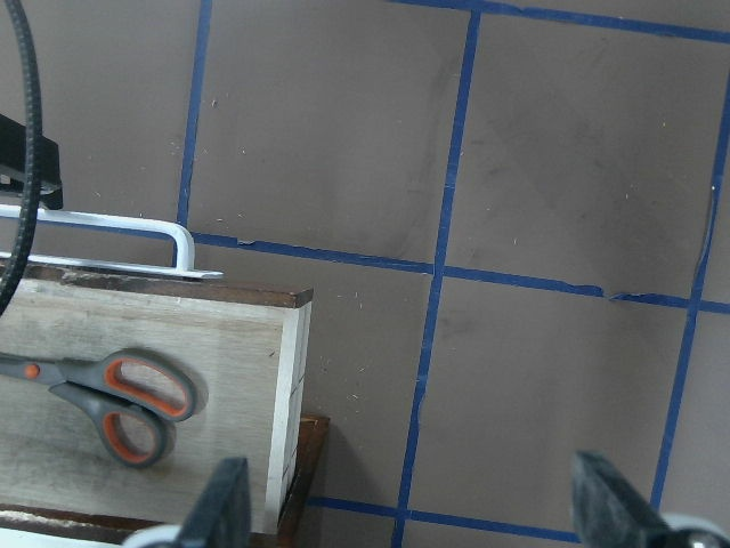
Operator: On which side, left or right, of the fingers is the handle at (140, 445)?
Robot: Left.
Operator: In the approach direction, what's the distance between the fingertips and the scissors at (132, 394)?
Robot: 15.5 cm.
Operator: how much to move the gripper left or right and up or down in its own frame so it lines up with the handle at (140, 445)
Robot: 15.4 cm to the left, 6.5 cm down.
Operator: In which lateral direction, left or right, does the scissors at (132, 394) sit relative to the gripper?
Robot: Left.
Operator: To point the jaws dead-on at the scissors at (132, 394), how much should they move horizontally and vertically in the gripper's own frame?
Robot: 15.5 cm to the left, 3.0 cm down.
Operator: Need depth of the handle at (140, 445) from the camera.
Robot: 32.9 cm.
